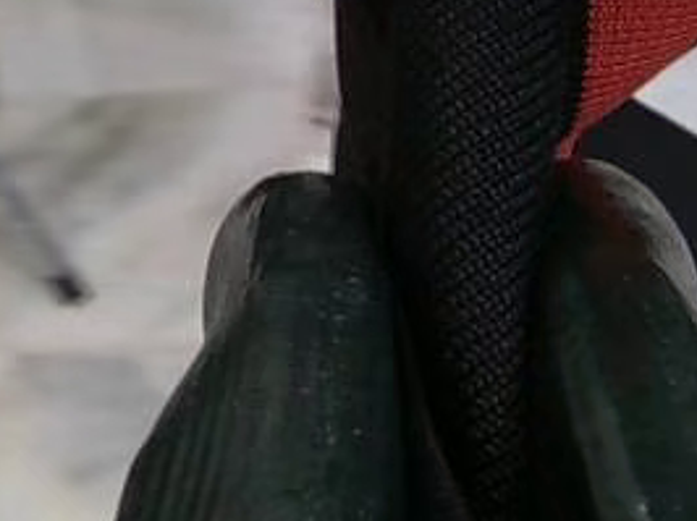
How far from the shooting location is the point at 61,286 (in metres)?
0.945

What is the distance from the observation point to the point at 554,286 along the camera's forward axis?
0.068 m

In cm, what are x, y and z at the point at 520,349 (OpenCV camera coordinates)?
(1.1, 0.6, 6.8)

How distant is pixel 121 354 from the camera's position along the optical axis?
0.921 m

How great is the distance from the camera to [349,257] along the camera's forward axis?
0.069 meters

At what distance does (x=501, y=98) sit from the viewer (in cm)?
6.9

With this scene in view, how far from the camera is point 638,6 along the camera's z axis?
2.94 inches

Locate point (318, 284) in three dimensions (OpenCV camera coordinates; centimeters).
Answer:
(-0.2, 0.1, 6.6)

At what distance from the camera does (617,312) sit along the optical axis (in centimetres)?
6.4

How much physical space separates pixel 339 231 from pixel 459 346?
0.011 m

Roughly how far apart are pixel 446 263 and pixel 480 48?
14 millimetres

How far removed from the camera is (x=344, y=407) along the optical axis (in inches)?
2.34

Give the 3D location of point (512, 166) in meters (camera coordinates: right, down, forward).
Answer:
(0.011, -0.006, 0.069)

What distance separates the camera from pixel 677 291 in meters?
0.068

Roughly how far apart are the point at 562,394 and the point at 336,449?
0.014 m
